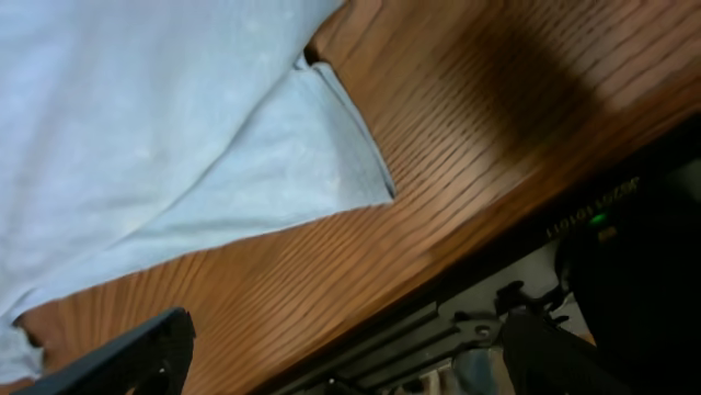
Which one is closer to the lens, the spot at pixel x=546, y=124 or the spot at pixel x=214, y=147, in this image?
The spot at pixel x=546, y=124
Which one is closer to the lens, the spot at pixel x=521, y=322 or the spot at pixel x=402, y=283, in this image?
The spot at pixel x=521, y=322
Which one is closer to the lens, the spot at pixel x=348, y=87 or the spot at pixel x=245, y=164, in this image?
The spot at pixel x=348, y=87
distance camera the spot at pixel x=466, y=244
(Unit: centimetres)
20.2cm
